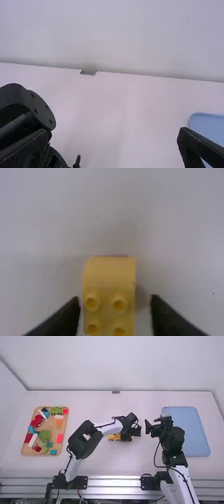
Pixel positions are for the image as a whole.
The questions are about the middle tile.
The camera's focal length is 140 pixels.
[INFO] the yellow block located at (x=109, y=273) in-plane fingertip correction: 0.3 centimeters left / 3.3 centimeters up
